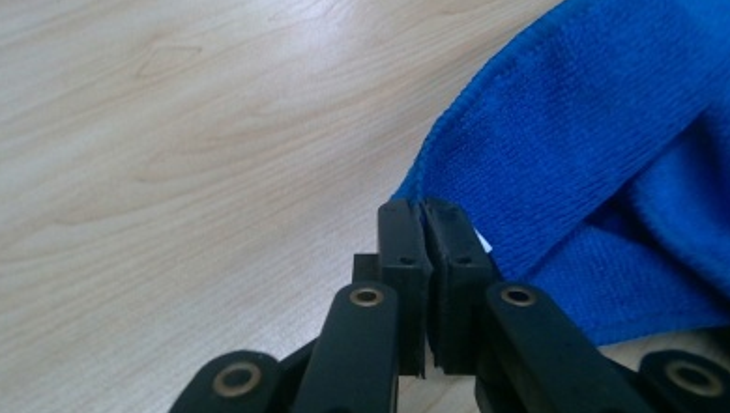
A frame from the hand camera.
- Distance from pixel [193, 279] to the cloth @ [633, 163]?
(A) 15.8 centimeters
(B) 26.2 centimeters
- (A) 15.8 centimeters
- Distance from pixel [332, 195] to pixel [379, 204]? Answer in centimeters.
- 1.9 centimeters
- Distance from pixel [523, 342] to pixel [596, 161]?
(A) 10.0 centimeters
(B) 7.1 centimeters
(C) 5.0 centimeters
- (A) 10.0 centimeters
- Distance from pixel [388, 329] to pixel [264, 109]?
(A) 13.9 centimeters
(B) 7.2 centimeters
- (A) 13.9 centimeters
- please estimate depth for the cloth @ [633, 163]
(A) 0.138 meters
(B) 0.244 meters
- (A) 0.138 meters
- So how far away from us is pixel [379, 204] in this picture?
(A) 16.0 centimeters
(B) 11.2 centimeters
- (A) 16.0 centimeters
